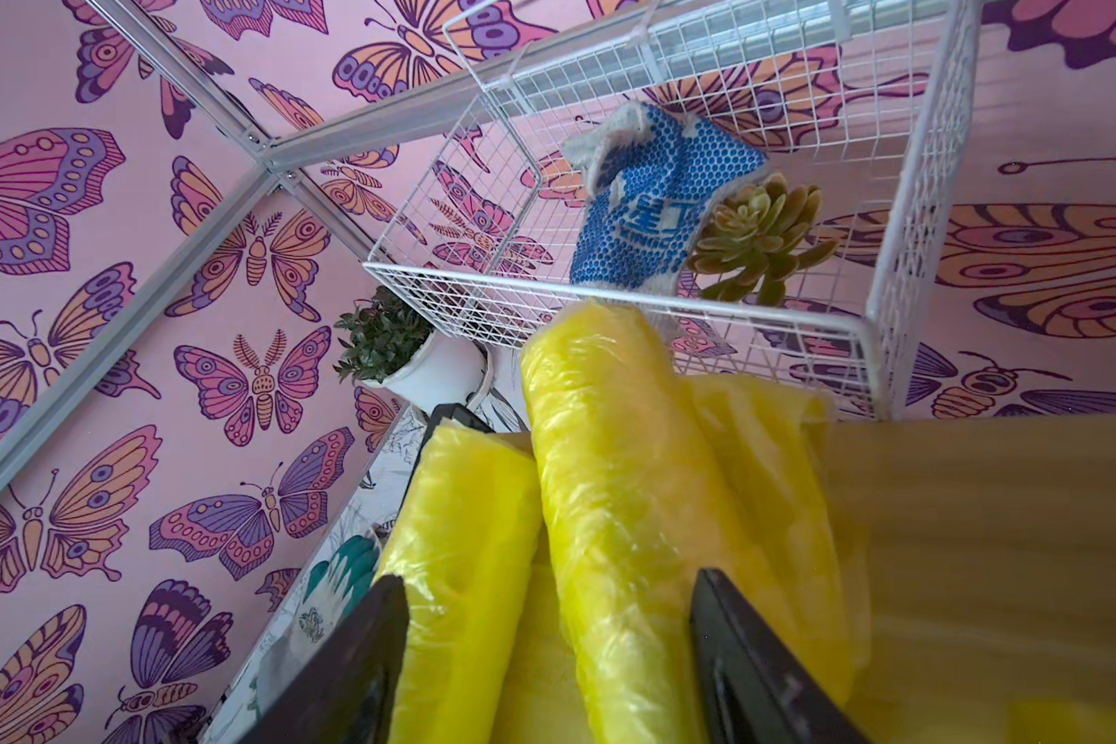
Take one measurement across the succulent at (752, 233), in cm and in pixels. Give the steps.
Real size ≈ 4.4 cm
Edges: (723, 203), (791, 275)
Size in pixels = sqrt((791 - 723)^2 + (275 - 203)^2) = 99 px
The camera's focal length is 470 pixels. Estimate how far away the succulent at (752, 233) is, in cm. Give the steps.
Distance = focal length * real size / size in pixels = 470 * 4.4 / 99 = 20.9 cm
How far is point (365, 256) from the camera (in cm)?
81.2
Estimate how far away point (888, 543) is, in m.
0.127
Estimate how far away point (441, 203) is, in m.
0.595
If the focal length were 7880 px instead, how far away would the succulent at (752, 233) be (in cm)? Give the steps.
Distance = focal length * real size / size in pixels = 7880 * 4.4 / 99 = 350.2 cm
